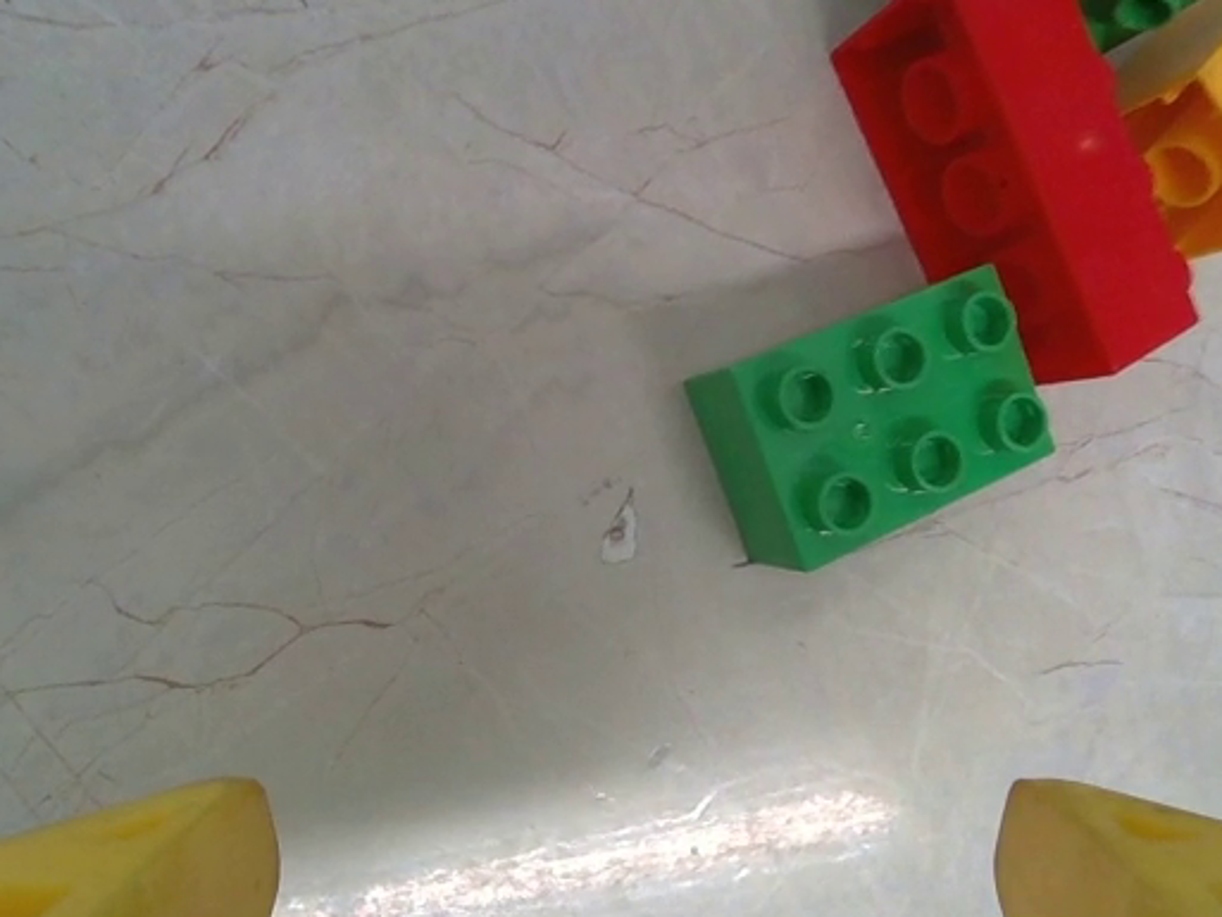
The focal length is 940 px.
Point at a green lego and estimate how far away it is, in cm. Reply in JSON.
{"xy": [877, 418], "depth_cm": 13.6}
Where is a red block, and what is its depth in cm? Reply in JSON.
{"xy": [980, 84], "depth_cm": 13.4}
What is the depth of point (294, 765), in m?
0.131
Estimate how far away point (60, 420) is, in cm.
12.3
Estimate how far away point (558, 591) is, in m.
0.143
